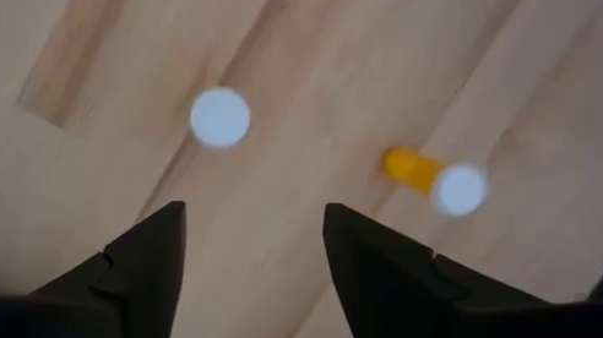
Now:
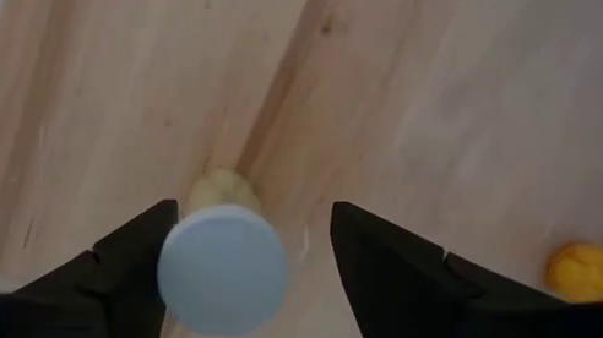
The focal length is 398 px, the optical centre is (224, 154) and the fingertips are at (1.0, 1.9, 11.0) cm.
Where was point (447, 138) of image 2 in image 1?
[340, 79]
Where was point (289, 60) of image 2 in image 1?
[259, 23]
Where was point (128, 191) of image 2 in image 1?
[153, 88]
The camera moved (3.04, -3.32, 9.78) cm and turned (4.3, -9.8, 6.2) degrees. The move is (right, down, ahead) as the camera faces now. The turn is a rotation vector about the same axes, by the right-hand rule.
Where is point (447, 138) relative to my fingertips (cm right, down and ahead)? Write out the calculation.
Same point in image 1: (340, 79)
Lens distortion: small
With the camera's turn undone = (340, 79) rotated by (-4.3, 9.8, -6.2) degrees = (408, 89)
Disparity in y = 89 - 138 = -49 px
Pixels from centre = 89 - 154 = -65 px
Depth = (focal length * move down - pixels from centre * move ahead) / disparity = (398 * (-3.32) - (-65) * 9.78) / (-49) = (-1321.36 - (-635.7)) / (-49) = -685.66 / (-49) = 14.0 cm
Right of the camera = (x - centre x) * depth / focal length = (447 - 224) * 14.0 / 398 = 7.8 cm
Down from the camera = (y - centre y) * depth / focal length = (138 - 154) * 14.0 / 398 = -0.6 cm
Offset = (right, down, depth) - fingertips = (7.8, -0.6, 14.0) - (1.0, 1.9, 11.0) = (6.8, -2.5, 3.0) cm
If I closed now, would that point be between the fingertips? no
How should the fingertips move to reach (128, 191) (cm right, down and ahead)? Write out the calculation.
Same point in image 1: (153, 88)
Lens distortion: small
With the camera's turn undone = (153, 88) rotated by (-4.3, 9.8, -6.2) degrees = (217, 123)
Disparity in x = 217 - 128 = 89 px
Pixels from centre = 217 - 224 = -7 px
Depth = (focal length * move right - pixels from centre * move ahead) / disparity = (398 * 3.04 - (-7) * 9.78) / 89 = (1209.92 - (-68.46)) / 89 = 1278.38 / 89 = 14.4 cm
Right of the camera = (x - centre x) * depth / focal length = (128 - 224) * 14.4 / 398 = -3.5 cm
Down from the camera = (y - centre y) * depth / focal length = (191 - 154) * 14.4 / 398 = 1.3 cm
Offset = (right, down, depth) - fingertips = (-3.5, 1.3, 14.4) - (1.0, 1.9, 11.0) = (-4.5, -0.6, 3.4) cm
If I closed now, would that point be between the fingertips? no
